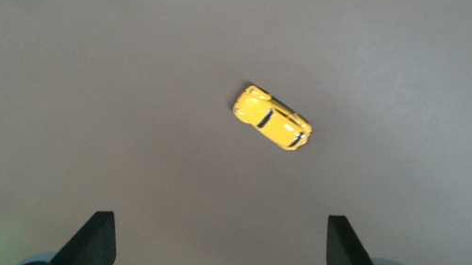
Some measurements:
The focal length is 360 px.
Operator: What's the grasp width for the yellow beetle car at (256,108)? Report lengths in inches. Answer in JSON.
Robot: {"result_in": 1.8}
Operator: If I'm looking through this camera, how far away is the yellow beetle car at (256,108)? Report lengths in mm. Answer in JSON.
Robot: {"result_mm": 453}
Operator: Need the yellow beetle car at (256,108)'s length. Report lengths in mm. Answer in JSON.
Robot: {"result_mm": 103}
